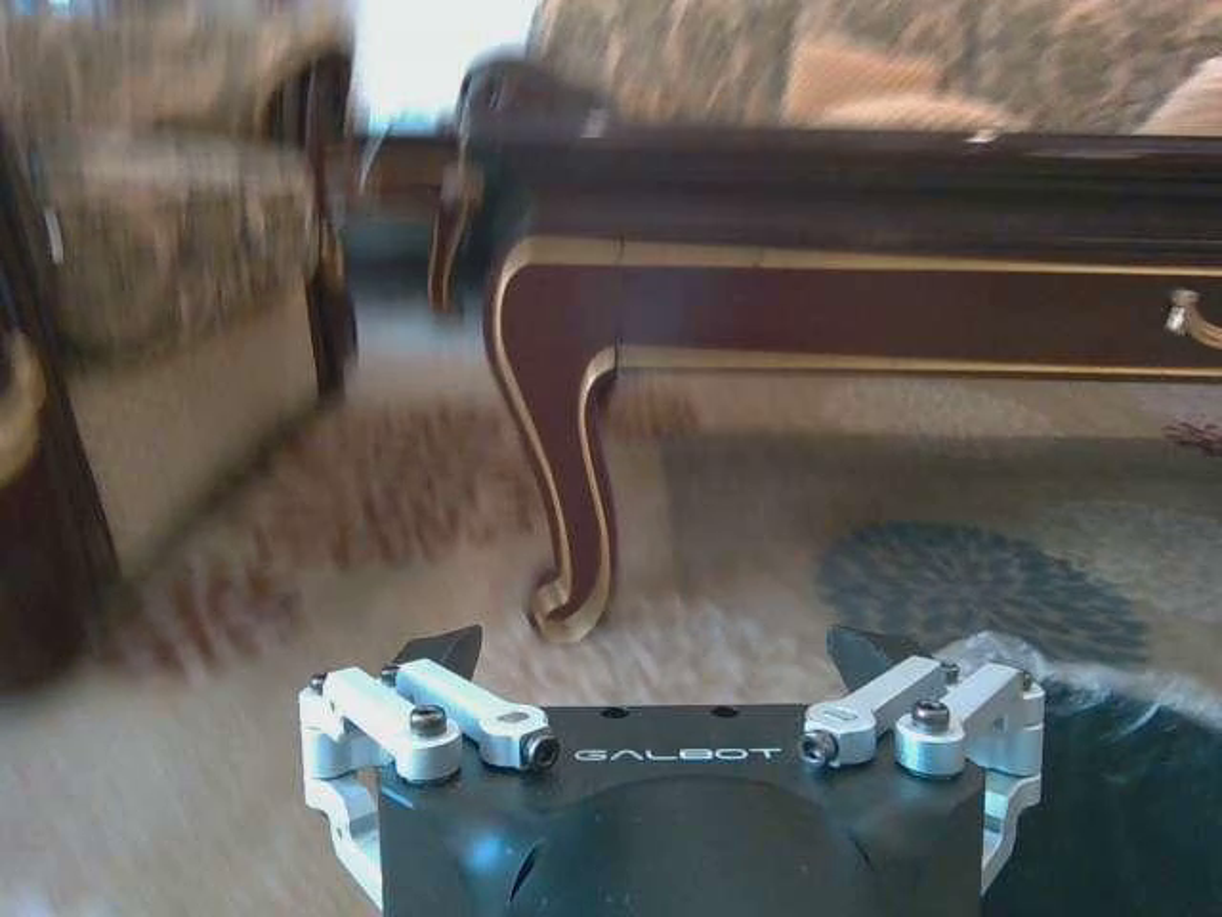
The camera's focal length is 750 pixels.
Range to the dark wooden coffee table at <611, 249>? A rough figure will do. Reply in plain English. Around 25 inches.
